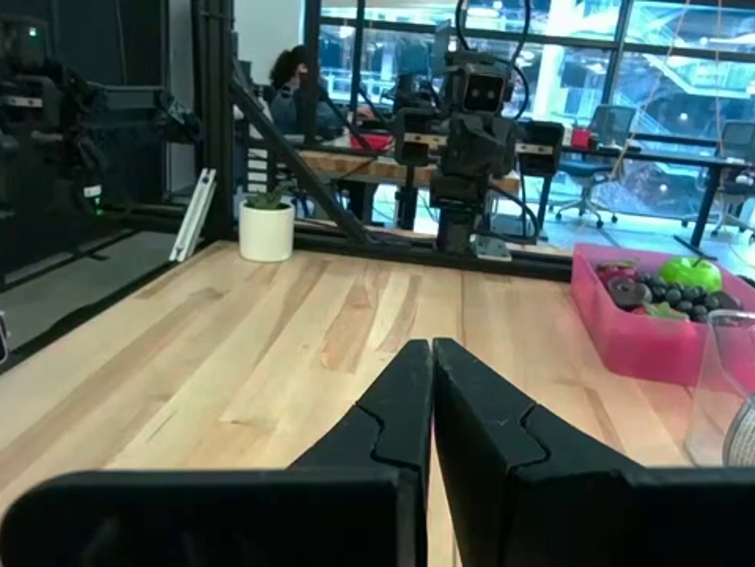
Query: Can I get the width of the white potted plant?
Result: 7.2 centimetres
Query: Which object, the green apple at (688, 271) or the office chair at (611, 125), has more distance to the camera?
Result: the office chair
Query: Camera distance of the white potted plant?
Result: 69.6 centimetres
